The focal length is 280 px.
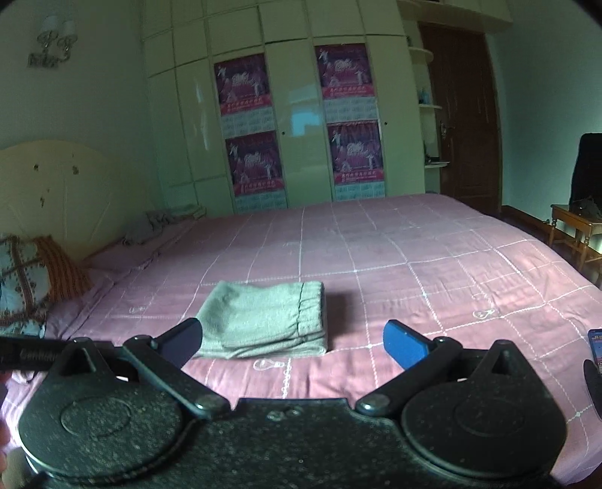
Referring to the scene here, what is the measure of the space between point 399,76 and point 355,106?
43.2 cm

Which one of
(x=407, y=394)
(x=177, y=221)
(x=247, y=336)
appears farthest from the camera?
(x=177, y=221)

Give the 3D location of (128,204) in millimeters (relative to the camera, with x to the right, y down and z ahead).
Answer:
(-1028, -316, 1478)

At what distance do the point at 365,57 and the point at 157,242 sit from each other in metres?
1.821

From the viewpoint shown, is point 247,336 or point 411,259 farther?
point 411,259

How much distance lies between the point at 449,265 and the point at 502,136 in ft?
8.591

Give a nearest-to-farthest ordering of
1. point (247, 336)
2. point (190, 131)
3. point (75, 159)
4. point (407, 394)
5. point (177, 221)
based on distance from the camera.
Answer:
point (407, 394) < point (247, 336) < point (75, 159) < point (177, 221) < point (190, 131)

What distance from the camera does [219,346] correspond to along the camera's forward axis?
0.480 metres

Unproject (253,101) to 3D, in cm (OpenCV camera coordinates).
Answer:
(-29.9, -108.9, 174.2)

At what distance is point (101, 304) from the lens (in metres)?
0.773

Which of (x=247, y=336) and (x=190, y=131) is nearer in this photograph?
(x=247, y=336)

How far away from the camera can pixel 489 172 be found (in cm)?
231.7

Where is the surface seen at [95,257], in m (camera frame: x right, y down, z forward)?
(-0.958, 0.004, 1.091)

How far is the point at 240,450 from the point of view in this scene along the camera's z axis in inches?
1.70

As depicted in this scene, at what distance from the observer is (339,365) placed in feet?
1.476

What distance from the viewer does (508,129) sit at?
204.3 cm

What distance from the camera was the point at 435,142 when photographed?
2238 mm

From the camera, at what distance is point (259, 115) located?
5.858ft

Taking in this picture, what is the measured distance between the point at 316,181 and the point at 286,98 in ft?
2.137

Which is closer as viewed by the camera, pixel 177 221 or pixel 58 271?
pixel 58 271

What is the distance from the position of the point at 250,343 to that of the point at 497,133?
10.169ft

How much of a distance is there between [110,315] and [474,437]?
3.004 feet

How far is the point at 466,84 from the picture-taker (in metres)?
1.984
